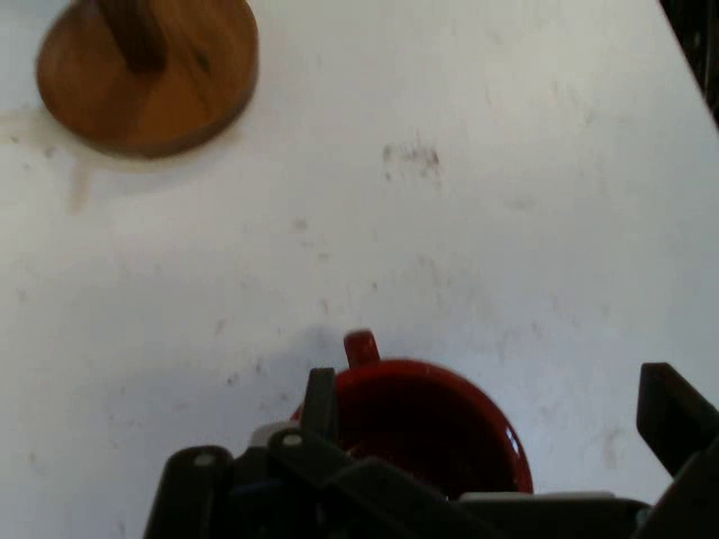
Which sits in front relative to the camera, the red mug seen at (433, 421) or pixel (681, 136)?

the red mug seen at (433, 421)

